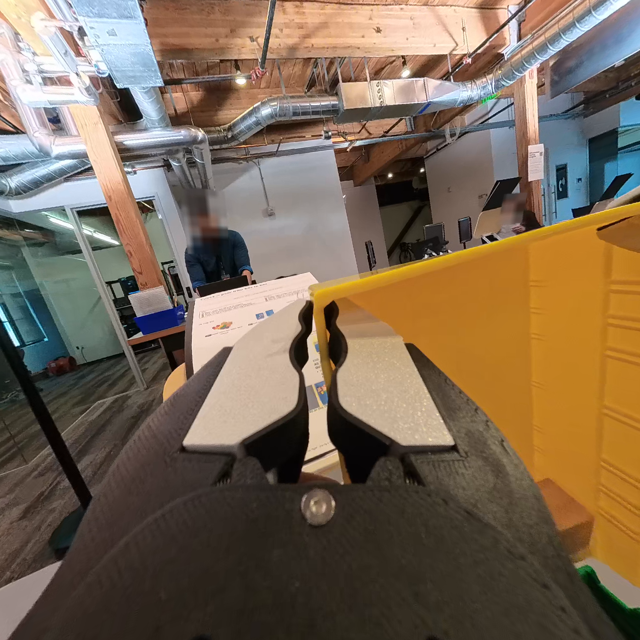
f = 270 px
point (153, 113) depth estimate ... 231.5 cm
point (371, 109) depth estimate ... 310.4 cm
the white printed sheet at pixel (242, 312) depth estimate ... 54.5 cm
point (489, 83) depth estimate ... 335.5 cm
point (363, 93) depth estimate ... 299.8 cm
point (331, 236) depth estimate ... 484.4 cm
